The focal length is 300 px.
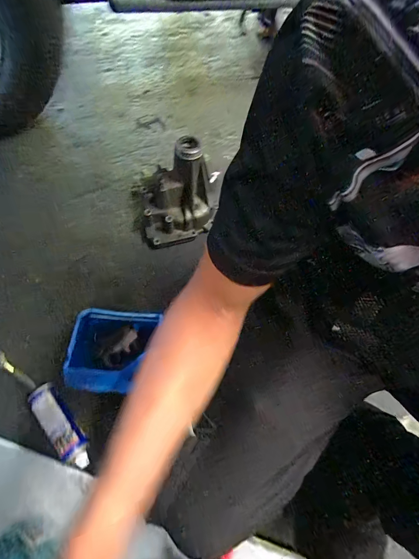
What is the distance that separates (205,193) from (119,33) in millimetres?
1176

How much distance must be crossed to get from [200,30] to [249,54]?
0.296 metres

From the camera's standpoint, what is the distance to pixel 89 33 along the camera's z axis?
1.209 m

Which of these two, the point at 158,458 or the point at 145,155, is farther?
the point at 145,155

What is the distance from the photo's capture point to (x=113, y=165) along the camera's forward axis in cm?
93.6

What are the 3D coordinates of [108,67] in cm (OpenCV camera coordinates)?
(-44.3, -92.4, 121.6)

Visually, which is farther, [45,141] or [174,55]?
[174,55]

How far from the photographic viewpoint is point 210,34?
1.439m

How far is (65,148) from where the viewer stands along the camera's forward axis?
0.969m

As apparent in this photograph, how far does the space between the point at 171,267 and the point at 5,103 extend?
0.754 m

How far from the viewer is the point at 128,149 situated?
0.973 metres

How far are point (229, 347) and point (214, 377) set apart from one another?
1.42 inches

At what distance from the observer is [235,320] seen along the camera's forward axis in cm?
34.0

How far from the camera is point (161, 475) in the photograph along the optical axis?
0.285 metres

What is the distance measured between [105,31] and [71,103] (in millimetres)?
602

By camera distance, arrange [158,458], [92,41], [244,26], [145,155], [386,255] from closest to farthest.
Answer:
[386,255] < [158,458] < [145,155] < [92,41] < [244,26]

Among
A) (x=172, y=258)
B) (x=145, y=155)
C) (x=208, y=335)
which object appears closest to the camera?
(x=208, y=335)

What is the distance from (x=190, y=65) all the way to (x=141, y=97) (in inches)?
14.66

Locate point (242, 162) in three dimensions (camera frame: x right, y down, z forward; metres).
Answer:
(0.028, -0.104, 0.259)

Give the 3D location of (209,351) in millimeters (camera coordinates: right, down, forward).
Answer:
(-1, 80, 335)

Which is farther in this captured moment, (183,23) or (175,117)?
(183,23)

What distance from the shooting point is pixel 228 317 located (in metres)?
0.339

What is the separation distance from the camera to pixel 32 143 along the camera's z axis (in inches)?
39.38
